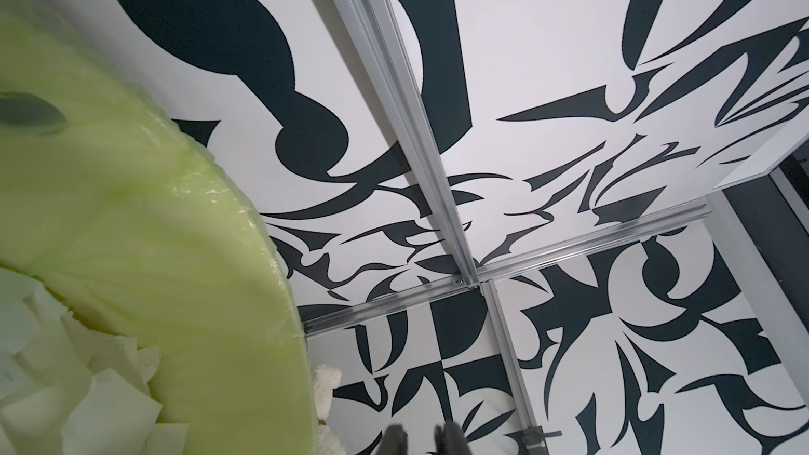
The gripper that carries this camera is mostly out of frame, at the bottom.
Operator: How far would the fingers have to move in a straight line to touch the paper at (x=108, y=426) (centimetres)? Round it.
Robot: 20 cm, roughly.
